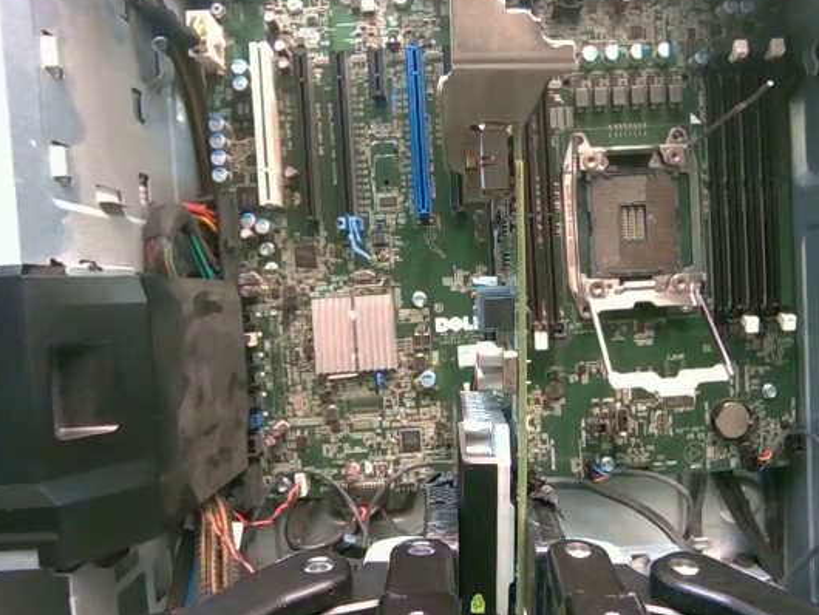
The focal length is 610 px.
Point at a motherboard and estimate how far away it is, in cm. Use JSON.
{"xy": [379, 249], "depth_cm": 33.7}
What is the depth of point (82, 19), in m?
0.235
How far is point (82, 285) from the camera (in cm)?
20.3
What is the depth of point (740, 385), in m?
0.344
